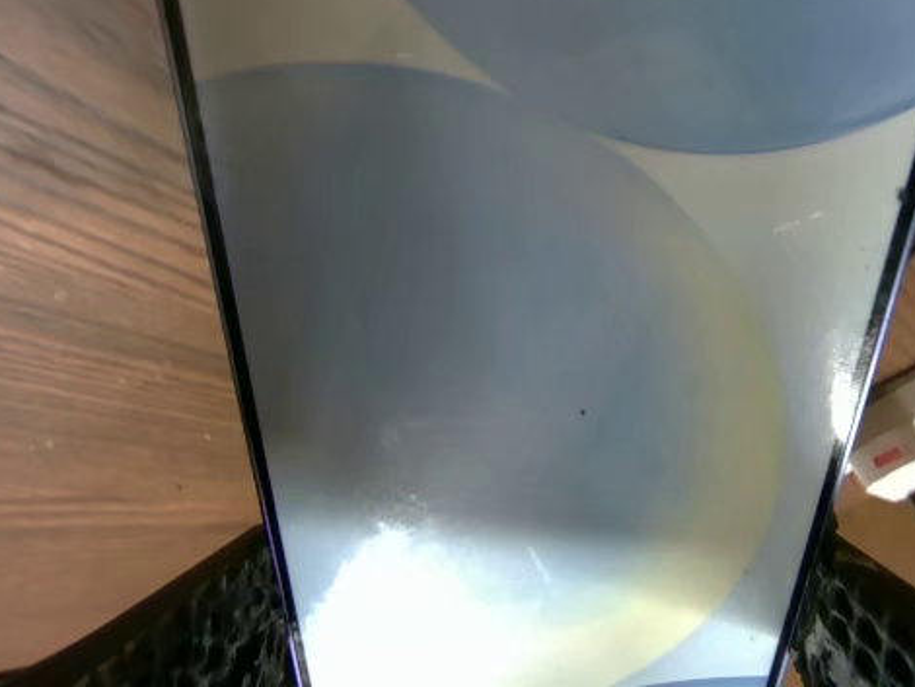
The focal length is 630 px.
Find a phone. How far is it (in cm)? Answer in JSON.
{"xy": [563, 189], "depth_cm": 6.7}
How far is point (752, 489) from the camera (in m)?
0.080
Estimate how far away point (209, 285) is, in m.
0.159
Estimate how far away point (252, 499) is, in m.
0.258
